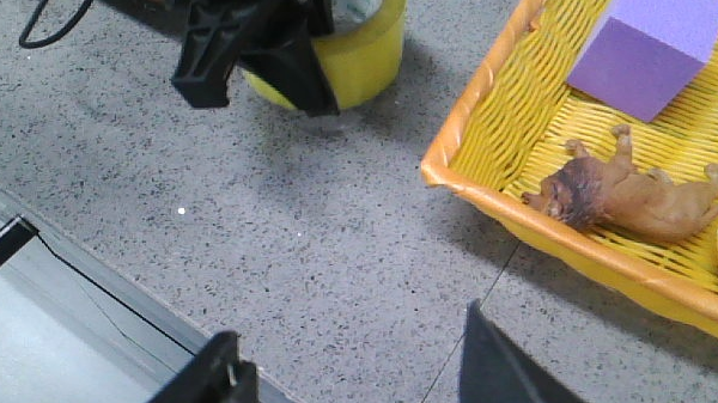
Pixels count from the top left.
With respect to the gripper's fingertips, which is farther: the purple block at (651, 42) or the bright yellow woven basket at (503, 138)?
purple block

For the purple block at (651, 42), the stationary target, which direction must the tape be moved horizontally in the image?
right

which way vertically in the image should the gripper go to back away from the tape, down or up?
down

